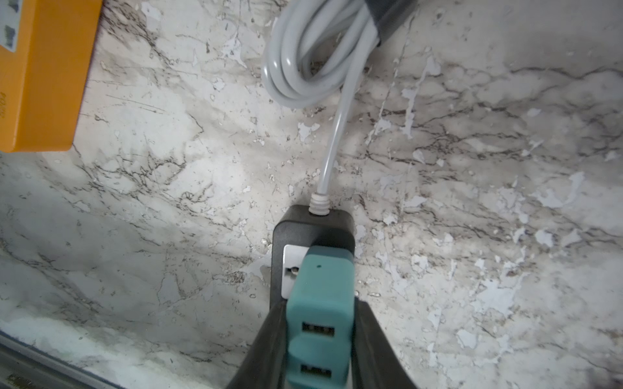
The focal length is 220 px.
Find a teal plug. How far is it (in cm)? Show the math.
Location: (321, 303)
Edges: (286, 317), (353, 317)
Size in pixels = 353 − 286 = 67 px
True size ≈ 2.4 cm
Distance = focal length × true size ÷ size in pixels = 220 × 2.4 ÷ 67 = 7.9 cm
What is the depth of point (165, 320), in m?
0.191
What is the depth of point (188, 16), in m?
0.142
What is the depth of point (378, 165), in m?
0.145
